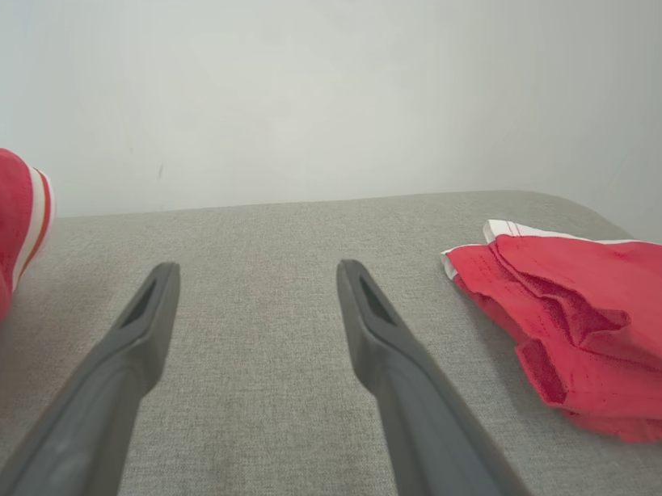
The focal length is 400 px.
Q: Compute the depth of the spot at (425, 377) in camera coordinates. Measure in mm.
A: Roughly 79 mm
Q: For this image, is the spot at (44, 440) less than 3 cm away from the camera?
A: No
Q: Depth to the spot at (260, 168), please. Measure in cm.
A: Roughly 57.1 cm
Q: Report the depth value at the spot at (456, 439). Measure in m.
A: Roughly 0.068 m
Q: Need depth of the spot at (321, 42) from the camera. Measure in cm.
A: Roughly 51.0 cm
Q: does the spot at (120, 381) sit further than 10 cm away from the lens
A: No
